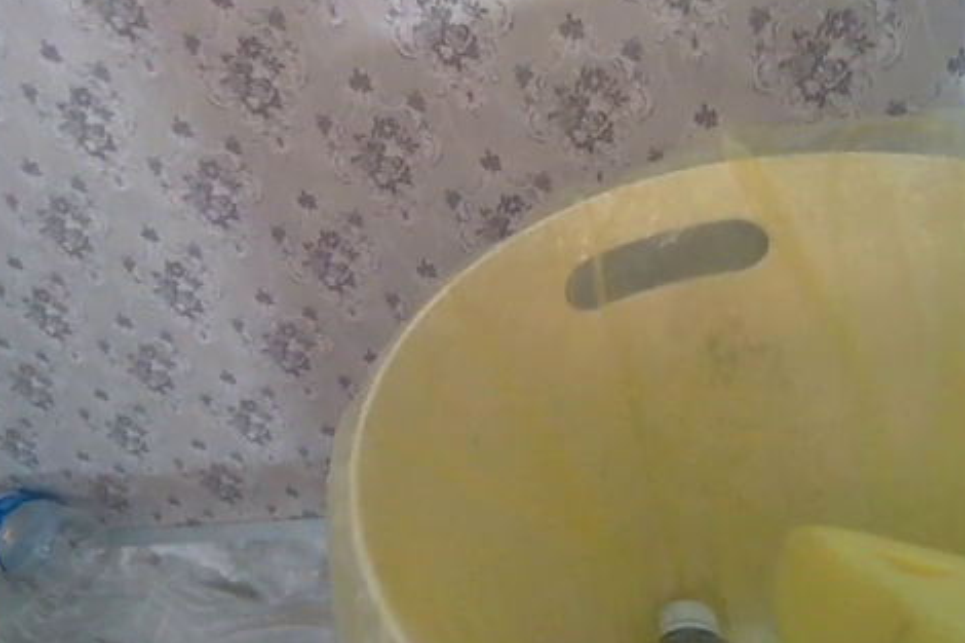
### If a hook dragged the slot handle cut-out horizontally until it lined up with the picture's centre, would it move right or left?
left

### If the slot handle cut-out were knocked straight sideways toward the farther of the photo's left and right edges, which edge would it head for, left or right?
left

